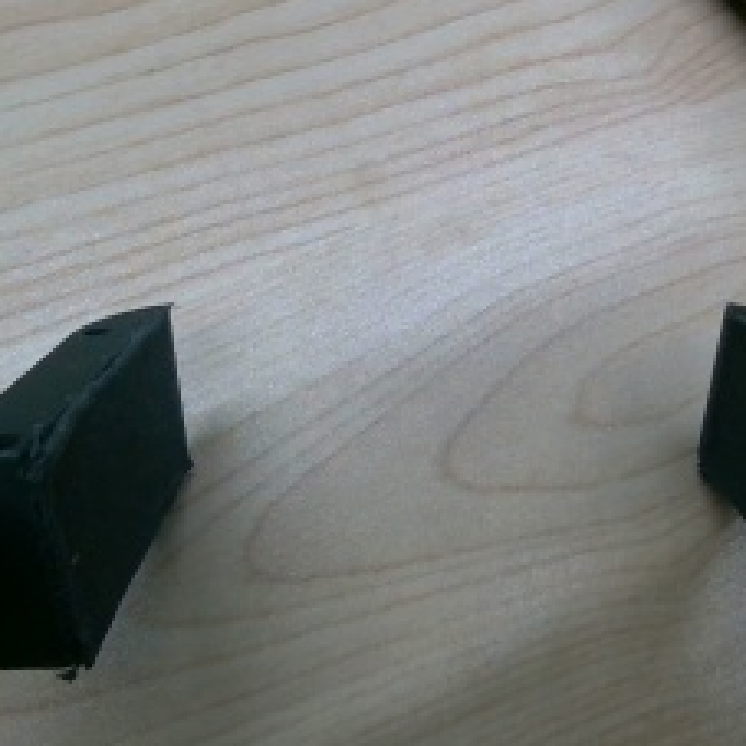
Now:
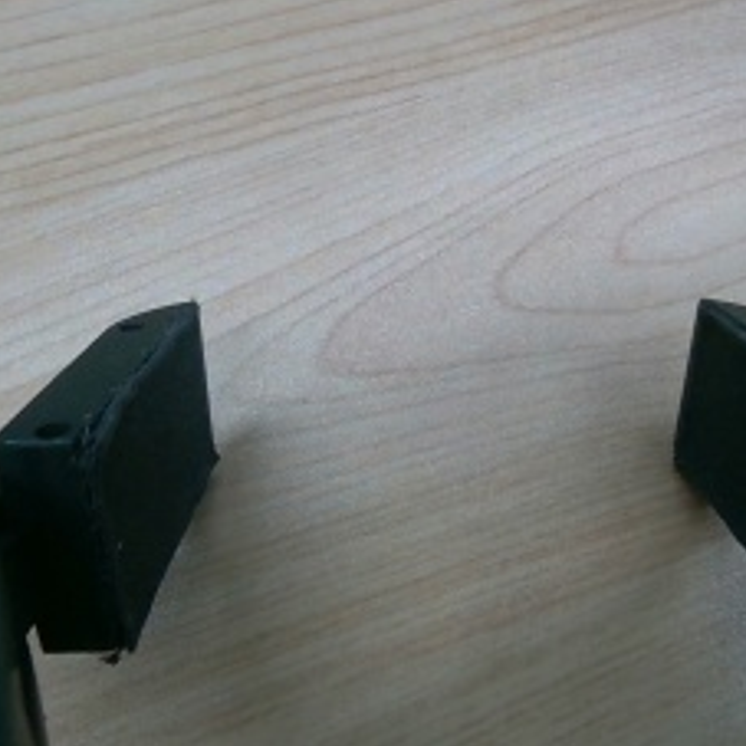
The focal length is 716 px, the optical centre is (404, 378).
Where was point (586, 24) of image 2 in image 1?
[534, 126]
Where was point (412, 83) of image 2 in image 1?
[340, 203]
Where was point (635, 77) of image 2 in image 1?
[592, 188]
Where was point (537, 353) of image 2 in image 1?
[496, 541]
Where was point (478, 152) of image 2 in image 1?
[418, 287]
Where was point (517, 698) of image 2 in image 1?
out of view
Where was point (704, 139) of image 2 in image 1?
[673, 262]
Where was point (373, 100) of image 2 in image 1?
[295, 225]
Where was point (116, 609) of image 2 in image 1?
on the gripper
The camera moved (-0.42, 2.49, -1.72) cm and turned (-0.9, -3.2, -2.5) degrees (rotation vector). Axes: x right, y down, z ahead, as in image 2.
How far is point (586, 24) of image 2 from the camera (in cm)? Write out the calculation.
In image 1: (534, 126)
Lens distortion: small
Without the rotation = (534, 126) rotated by (0.9, 3.2, 2.5) degrees = (588, 117)
Shift in y = 117 − 24 = 93 px
Pixels from centre = 117 − 378 = -261 px
Depth = (focal length × move down − pixels from centre × move ahead) / shift = (716 × 2.49 − (-261) × (-1.72)) / 93 = (1782.84 − 448.92) / 93 = 1333.92 / 93 = 14.3 cm
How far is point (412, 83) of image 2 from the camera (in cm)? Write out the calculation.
In image 1: (340, 203)
Lens distortion: small
Without the rotation = (340, 203) rotated by (0.9, 3.2, 2.5) degrees = (388, 190)
Shift in y = 190 − 83 = 107 px
Pixels from centre = 190 − 378 = -188 px
Depth = (focal length × move down − pixels from centre × move ahead) / shift = (716 × 2.49 − (-188) × (-1.72)) / 107 = (1782.84 − 323.36) / 107 = 1459.48 / 107 = 13.6 cm
